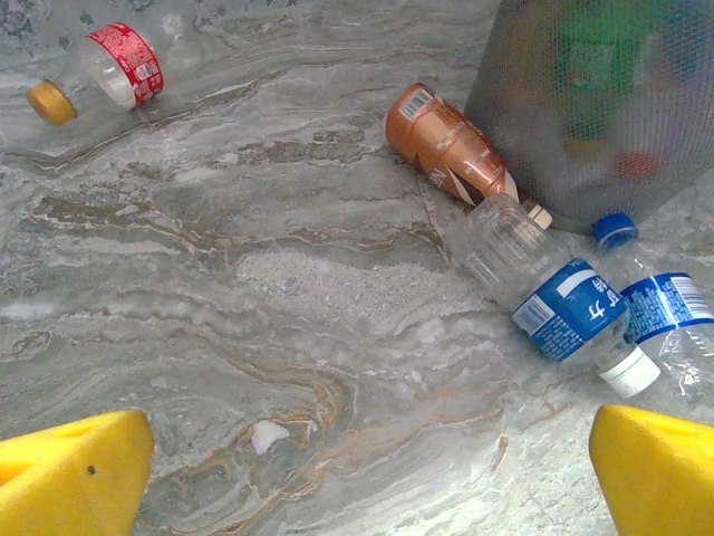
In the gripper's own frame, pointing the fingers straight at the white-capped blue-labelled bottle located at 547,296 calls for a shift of 4.7 inches to the right and 2.7 inches down.
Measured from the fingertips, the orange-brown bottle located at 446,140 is 12.0 inches away.
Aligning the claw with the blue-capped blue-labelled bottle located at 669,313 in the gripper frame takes 8.2 inches to the right and 3.3 inches down.
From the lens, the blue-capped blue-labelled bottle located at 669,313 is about 11.7 inches away.
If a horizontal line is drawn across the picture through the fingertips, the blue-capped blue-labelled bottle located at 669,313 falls above it.
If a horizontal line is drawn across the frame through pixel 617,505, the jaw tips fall above it.
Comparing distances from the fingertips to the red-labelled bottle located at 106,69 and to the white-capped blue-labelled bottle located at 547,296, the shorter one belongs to the white-capped blue-labelled bottle.
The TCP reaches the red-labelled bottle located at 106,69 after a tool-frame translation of 8.4 inches to the left, 2.6 inches up and 12.5 inches forward.
